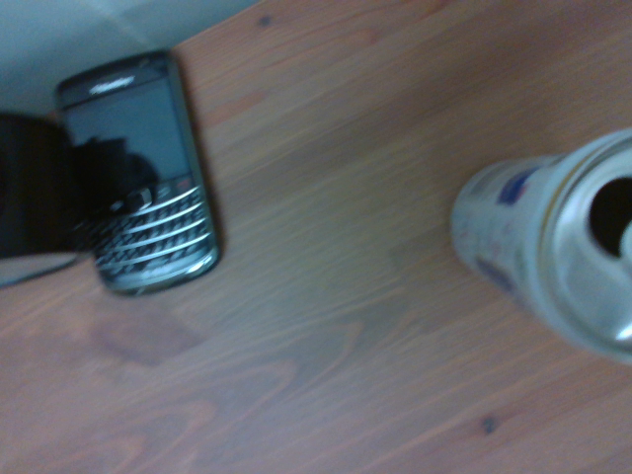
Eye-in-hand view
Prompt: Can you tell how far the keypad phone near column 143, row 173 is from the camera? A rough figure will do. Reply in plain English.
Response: Looking through the camera, the keypad phone near column 143, row 173 is about 30 centimetres away.

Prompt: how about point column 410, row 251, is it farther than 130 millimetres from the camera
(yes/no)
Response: yes

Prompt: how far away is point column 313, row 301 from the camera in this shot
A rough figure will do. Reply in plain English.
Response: The z-distance from the camera to point column 313, row 301 is 31 centimetres.

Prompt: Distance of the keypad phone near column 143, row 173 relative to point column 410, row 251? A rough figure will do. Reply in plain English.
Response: The straight-line distance between point column 410, row 251 and the keypad phone near column 143, row 173 is 14 centimetres.

